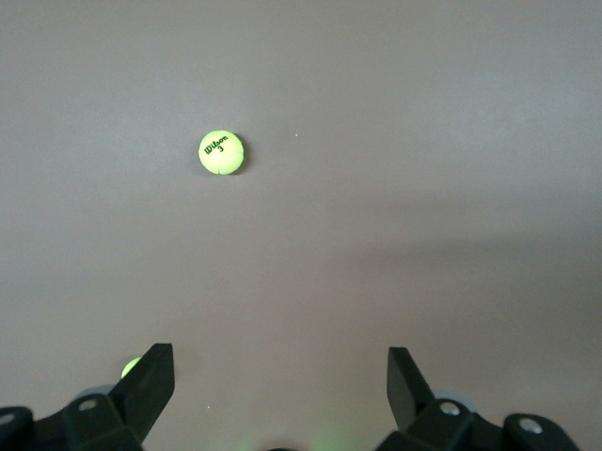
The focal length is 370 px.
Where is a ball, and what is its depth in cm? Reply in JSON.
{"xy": [220, 149], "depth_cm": 55.1}
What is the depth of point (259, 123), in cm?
60.3
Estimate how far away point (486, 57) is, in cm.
58.6
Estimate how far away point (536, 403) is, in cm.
69.1
